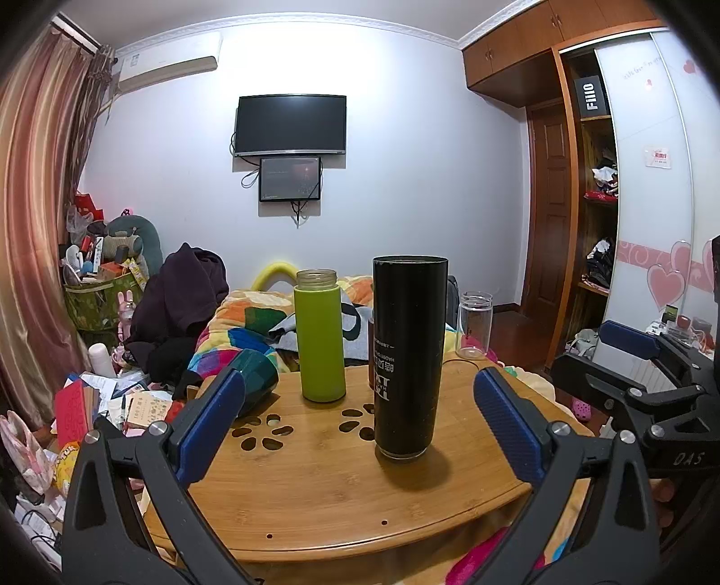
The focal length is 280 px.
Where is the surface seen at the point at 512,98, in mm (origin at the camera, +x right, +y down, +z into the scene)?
(1402, -1774, 1797)

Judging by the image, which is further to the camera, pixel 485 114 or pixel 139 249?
pixel 485 114

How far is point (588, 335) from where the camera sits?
4.240 feet

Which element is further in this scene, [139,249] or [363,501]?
[139,249]

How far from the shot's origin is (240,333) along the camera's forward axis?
31.54 inches

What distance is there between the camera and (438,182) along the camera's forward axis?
6.433 feet

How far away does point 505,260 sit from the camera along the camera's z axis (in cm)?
231.2

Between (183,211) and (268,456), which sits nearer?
(268,456)

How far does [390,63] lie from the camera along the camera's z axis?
5.277ft

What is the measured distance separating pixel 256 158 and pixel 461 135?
1601 millimetres

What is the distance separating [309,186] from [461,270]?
1388mm

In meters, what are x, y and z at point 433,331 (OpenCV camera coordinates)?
(0.059, 0.033, 0.216)

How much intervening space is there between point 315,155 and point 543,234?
2026 millimetres

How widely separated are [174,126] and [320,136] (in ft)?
3.546

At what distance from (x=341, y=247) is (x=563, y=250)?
184.1cm

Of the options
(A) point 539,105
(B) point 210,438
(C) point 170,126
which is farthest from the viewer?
(A) point 539,105

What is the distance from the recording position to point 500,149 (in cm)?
202.8

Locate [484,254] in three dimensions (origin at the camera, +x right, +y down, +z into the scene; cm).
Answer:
(108.6, -31.8, 223.5)

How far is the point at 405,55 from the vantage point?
160.9 centimetres

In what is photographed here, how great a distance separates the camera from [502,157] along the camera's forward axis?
2.054m

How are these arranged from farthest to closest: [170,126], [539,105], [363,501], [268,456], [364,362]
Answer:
1. [539,105]
2. [170,126]
3. [364,362]
4. [268,456]
5. [363,501]

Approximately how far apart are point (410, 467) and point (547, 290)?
8.025ft

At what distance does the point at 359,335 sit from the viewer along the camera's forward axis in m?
0.687
